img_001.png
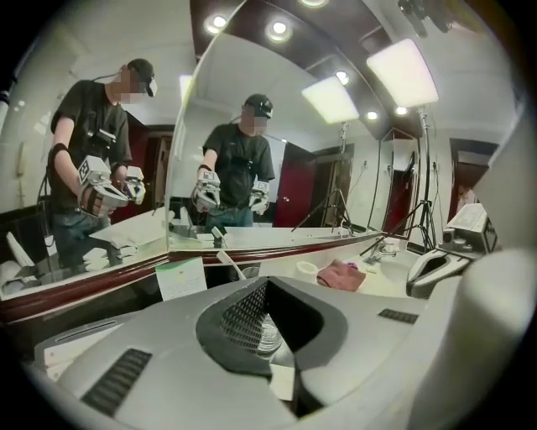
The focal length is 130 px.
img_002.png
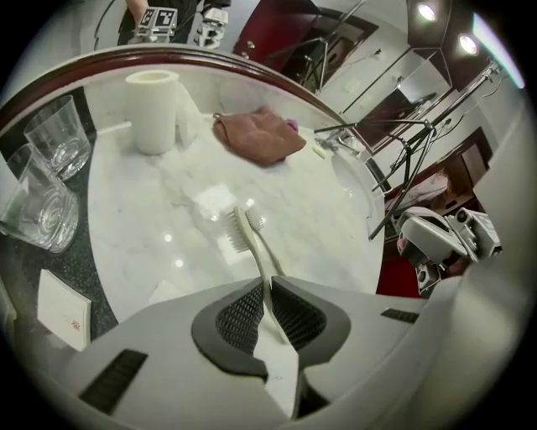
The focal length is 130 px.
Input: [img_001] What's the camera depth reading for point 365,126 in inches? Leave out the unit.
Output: 38.7
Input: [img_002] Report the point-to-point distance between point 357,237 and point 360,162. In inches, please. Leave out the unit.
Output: 37.1
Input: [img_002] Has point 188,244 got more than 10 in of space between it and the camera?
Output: no
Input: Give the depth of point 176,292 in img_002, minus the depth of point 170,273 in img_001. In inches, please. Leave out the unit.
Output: -3.5
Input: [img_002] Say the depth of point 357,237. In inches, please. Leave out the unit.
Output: 11.9
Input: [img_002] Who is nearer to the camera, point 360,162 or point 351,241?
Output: point 351,241
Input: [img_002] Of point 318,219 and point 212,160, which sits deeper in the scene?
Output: point 318,219
